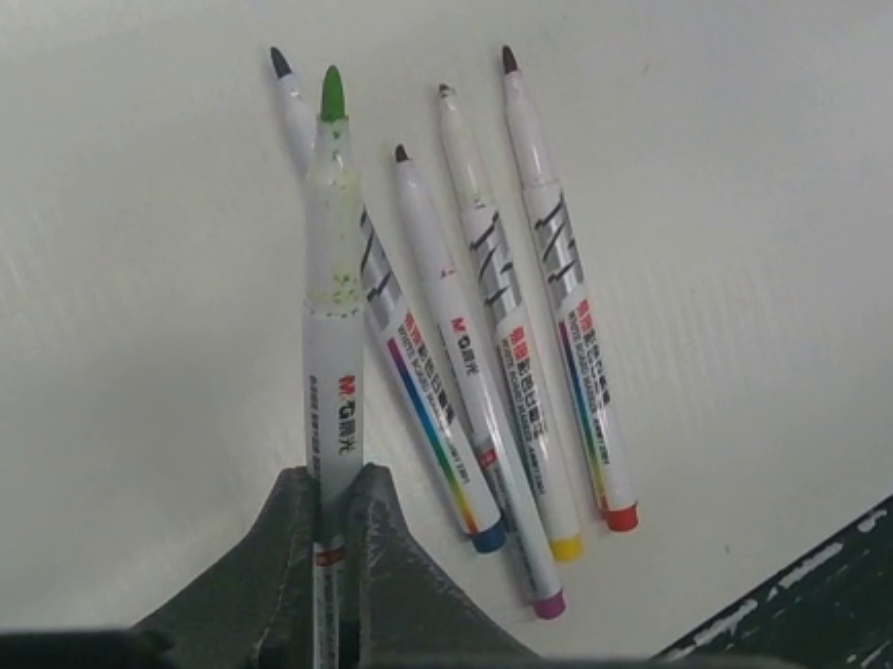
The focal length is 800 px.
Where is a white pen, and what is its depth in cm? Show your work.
Position in the image: (545, 198)
Endpoints: (507, 46), (625, 530)
Apparent size = √((625 − 507)² + (530 − 46)²) = 498 px
Real size ≈ 13.5 cm
Distance = focal length × real size / apparent size = 800 × 13.5 / 498 = 21.7 cm
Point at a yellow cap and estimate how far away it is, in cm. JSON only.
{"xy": [567, 548], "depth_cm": 21.8}
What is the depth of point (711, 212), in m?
0.23
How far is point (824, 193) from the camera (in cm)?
25.1
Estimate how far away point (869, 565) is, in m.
0.27
